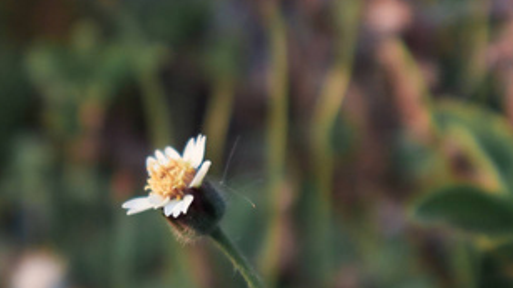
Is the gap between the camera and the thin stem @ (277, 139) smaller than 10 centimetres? Nope
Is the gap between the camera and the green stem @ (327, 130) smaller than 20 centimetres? Nope
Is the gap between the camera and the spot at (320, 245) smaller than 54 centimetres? Yep
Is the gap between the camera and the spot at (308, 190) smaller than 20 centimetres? Nope
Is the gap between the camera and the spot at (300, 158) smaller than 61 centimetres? Yep
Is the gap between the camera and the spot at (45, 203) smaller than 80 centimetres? Yep
